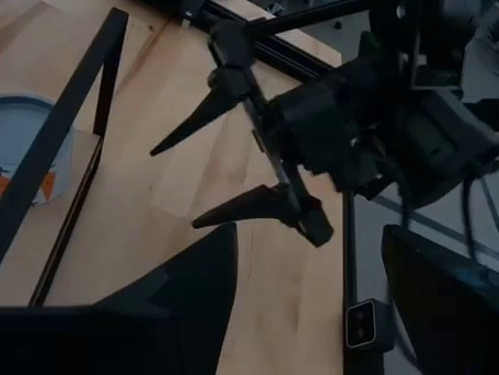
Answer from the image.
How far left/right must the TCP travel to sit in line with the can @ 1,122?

left: 21.1 cm

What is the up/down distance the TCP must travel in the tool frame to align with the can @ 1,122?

up: 1.0 cm

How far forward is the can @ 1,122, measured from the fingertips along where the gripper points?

15.1 cm

